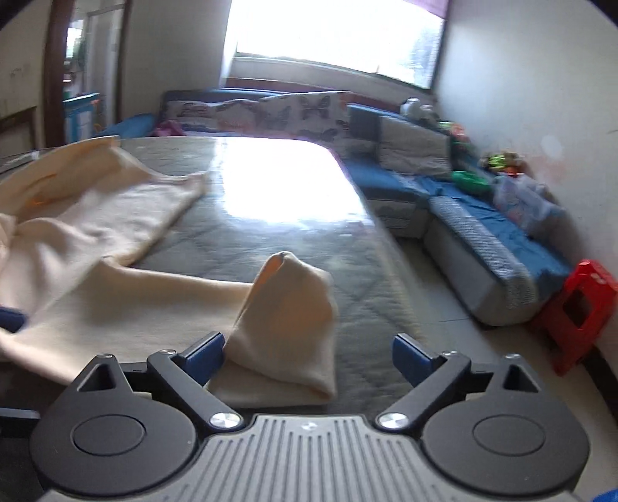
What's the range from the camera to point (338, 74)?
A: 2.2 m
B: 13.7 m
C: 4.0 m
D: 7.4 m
A

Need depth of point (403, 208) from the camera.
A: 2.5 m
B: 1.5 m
B

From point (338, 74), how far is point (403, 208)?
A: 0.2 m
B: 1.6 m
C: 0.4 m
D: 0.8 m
B

